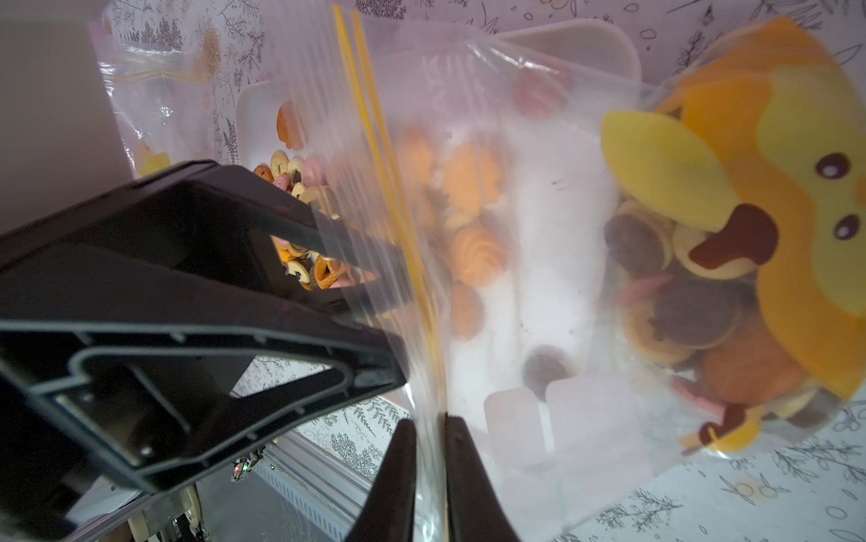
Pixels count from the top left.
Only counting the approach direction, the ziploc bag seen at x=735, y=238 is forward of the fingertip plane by 32 millimeters.
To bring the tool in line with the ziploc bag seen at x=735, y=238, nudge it right.
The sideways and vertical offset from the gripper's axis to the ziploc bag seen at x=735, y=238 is 102 millimeters to the right and 50 millimeters up.
